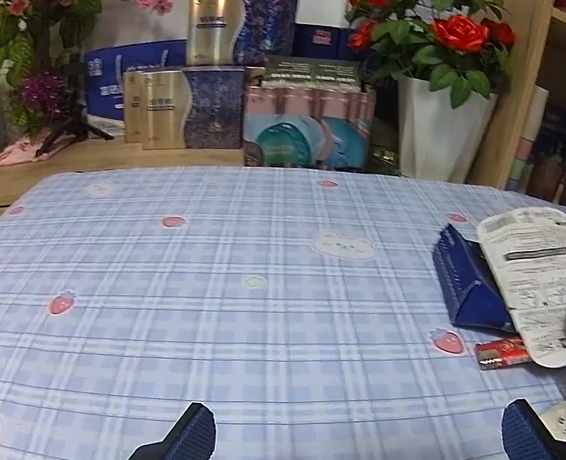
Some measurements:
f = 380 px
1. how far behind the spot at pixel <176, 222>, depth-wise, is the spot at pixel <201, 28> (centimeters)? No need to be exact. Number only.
26
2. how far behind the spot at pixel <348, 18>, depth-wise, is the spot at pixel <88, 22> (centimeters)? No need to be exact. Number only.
11
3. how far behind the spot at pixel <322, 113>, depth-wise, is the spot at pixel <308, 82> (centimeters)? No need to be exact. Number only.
11
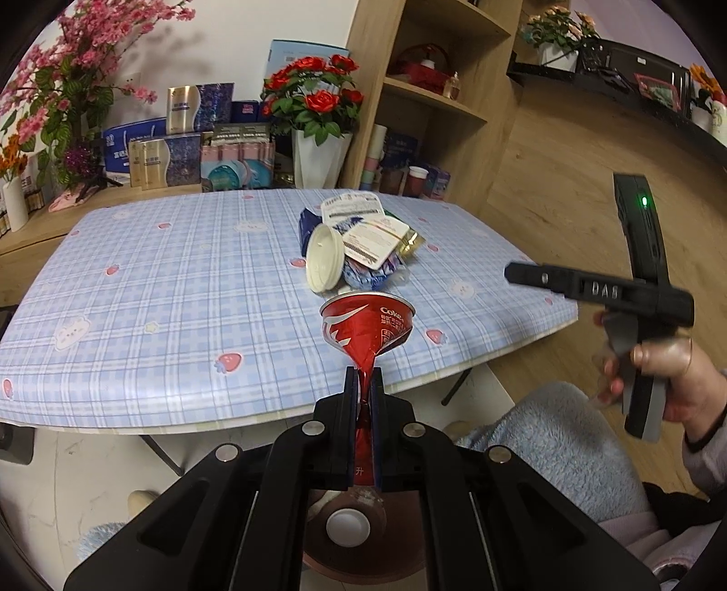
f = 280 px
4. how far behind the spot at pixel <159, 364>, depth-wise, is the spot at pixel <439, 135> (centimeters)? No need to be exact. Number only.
73
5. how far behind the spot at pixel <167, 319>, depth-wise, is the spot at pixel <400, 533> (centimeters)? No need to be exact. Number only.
12
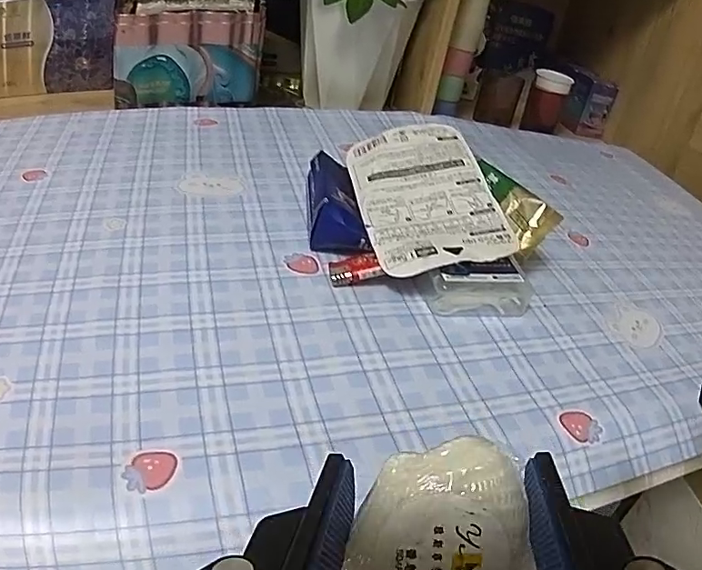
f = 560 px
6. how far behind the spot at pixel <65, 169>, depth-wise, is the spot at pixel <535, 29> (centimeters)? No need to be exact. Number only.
50
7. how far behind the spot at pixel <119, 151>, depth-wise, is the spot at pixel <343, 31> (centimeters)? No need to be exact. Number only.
15
